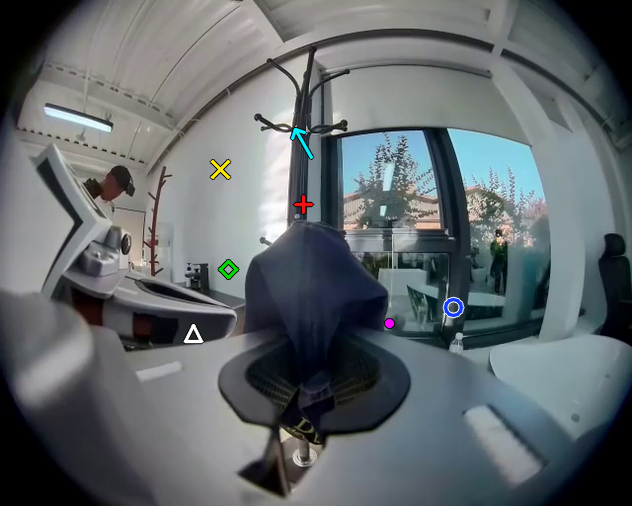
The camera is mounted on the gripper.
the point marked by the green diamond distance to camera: 79.2 centimeters
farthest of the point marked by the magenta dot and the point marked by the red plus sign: the point marked by the magenta dot
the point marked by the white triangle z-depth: 8.9 centimeters
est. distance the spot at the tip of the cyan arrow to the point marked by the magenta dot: 104.1 centimeters
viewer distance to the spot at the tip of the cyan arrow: 35.3 centimeters
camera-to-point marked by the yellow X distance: 87.9 centimeters
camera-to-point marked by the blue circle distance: 61.1 centimeters
